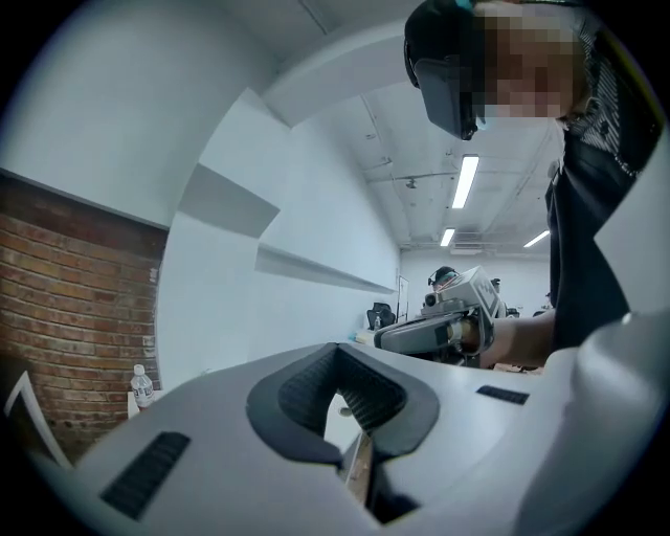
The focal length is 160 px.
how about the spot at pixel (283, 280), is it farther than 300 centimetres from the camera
nope
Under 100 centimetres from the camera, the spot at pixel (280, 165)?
yep
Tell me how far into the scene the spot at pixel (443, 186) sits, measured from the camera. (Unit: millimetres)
I'd say 2323 millimetres.
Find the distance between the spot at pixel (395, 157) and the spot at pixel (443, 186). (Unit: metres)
Somewhere around 1.120 metres.
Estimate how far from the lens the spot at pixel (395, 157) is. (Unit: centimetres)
Approximately 196.7 centimetres.
